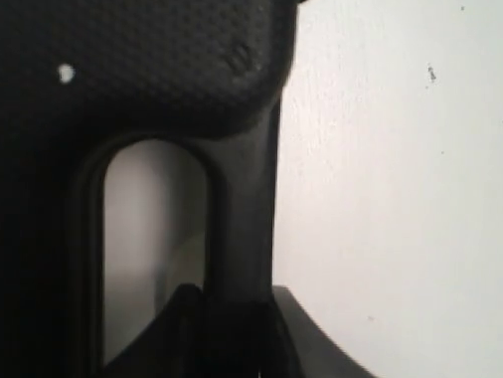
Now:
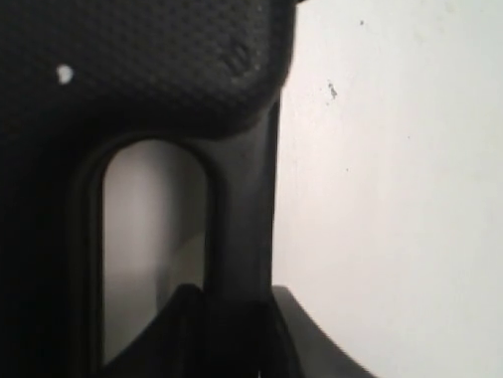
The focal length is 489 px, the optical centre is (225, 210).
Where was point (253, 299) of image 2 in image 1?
on the gripper
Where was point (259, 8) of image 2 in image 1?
moved
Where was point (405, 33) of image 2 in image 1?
[501, 19]
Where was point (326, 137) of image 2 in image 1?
[423, 121]
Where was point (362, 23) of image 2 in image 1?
[462, 8]
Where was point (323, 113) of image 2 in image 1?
[421, 97]
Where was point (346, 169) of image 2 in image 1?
[441, 152]
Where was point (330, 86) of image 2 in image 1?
[429, 69]
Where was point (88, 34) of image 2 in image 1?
moved
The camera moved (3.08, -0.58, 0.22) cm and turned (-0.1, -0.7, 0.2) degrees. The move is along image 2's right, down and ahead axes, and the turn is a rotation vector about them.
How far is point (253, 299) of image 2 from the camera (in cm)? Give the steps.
Match in image 1: it moves with the camera, so can't triangulate
Depth ~ 10.5 cm
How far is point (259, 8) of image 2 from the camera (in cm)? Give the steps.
Match in image 1: it moved, so can't triangulate
Depth ~ 8.8 cm
